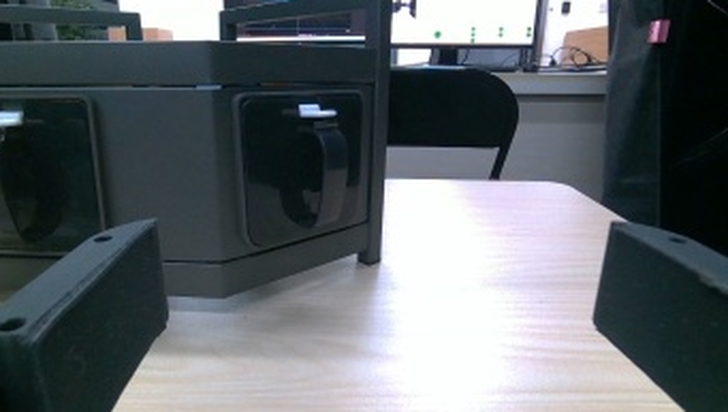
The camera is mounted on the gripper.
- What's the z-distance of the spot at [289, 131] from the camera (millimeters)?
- 210 millimeters
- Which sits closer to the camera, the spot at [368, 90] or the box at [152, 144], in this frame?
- the box at [152, 144]
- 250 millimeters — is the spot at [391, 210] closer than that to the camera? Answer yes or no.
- no
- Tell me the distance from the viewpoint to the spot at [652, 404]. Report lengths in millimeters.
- 170 millimeters
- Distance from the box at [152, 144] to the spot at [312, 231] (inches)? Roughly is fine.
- 3 inches
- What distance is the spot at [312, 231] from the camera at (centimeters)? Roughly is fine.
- 24 centimeters
